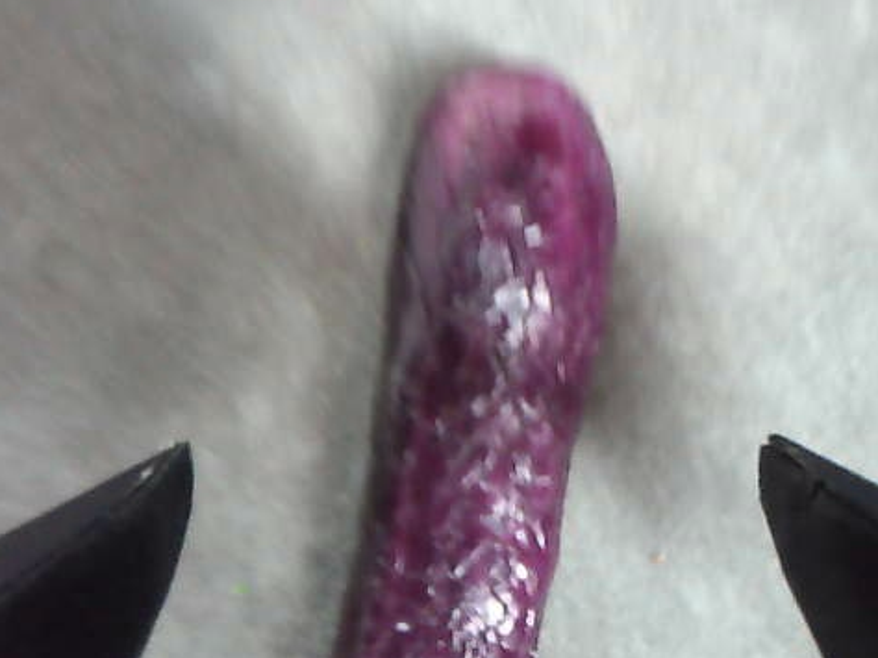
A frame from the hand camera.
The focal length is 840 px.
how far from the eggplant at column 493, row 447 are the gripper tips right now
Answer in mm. 12
